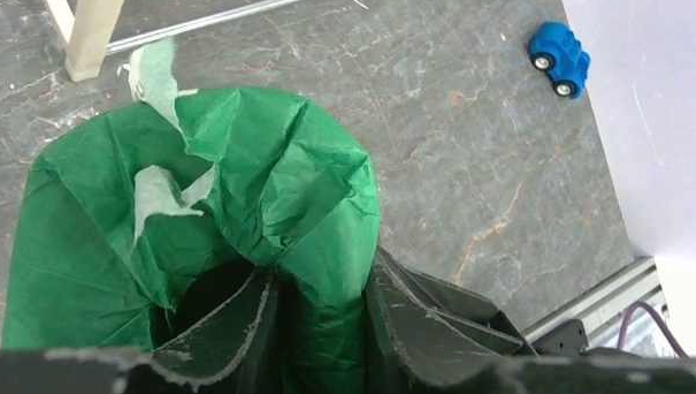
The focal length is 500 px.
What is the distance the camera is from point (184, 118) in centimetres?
11.8

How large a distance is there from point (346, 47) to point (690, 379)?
18.28 inches

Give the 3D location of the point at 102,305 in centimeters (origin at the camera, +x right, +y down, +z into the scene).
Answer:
(-6.1, 2.7, 12.2)

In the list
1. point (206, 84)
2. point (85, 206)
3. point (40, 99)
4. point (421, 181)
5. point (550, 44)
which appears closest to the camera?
point (85, 206)

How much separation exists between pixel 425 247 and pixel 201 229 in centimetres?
38.4

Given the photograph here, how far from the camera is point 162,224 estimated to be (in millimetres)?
119

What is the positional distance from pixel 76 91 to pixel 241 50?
0.133 meters

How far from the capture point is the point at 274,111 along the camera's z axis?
0.121m

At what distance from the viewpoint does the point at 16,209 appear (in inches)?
12.15

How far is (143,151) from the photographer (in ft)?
0.406

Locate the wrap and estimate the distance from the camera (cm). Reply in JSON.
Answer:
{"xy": [182, 201], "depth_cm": 12.2}

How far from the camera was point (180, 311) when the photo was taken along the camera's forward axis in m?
0.127

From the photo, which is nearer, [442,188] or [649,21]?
[442,188]

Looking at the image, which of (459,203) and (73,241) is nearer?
(73,241)

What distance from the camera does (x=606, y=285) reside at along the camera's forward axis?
64.8 cm

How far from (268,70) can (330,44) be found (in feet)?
0.241

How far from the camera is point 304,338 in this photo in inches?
4.52

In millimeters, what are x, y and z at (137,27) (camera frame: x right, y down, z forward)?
(-158, -127, 367)
